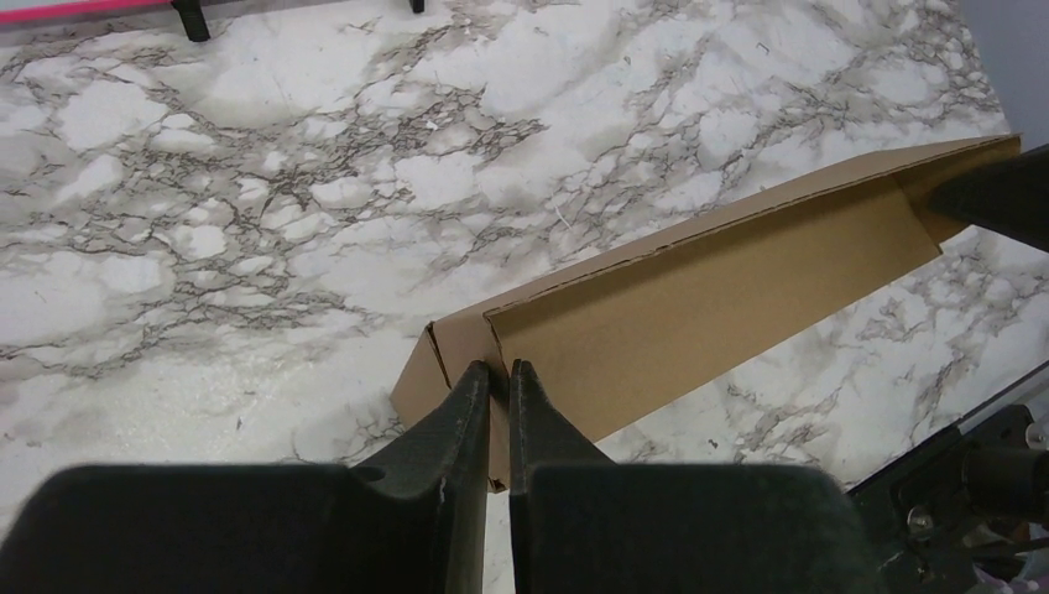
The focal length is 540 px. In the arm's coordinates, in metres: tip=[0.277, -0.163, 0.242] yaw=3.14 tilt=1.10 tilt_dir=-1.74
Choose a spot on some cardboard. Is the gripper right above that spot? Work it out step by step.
Cardboard: pixel (642, 321)
Spot straight below the gripper: (410, 395)
Offset right in the picture: about 0.064 m
Offset up in the picture: about 0.022 m
Picture right, in the arm's axes = (cos(yaw), sin(yaw)) = (cos(3.14), sin(3.14)) = (-1.000, 0.002)
Picture up, in the arm's axes = (-sin(yaw), cos(yaw)) = (-0.002, -1.000)
Move = offset right * picture right + offset up * picture up = 0.064 * (-1.000, 0.002) + 0.022 * (-0.002, -1.000) = (-0.064, -0.022) m
Goal = tip + move = (0.277, -0.163) + (-0.064, -0.022) = (0.213, -0.185) m
Distance to move = sqrt((-0.064)^2 + (-0.022)^2) = 0.068 m
Lined up (within 0.02 m)? 0.068 >= 0.02, so no
